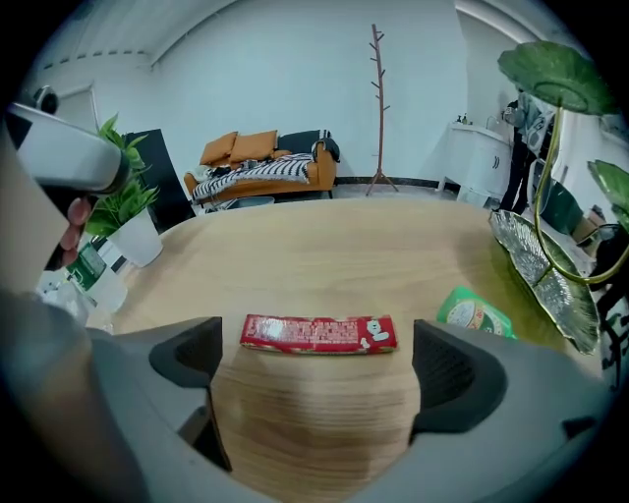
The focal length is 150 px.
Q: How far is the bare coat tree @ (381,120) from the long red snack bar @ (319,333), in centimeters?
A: Close to 173.7cm.
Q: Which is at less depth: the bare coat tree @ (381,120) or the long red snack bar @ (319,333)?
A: The long red snack bar is closest.
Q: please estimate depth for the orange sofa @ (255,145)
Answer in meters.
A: The depth is 1.428m.
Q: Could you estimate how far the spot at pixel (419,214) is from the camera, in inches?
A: Maybe 8.9in.
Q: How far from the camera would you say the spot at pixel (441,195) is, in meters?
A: Roughly 1.346m.
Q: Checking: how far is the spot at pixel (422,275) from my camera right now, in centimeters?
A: Maybe 13.8cm.
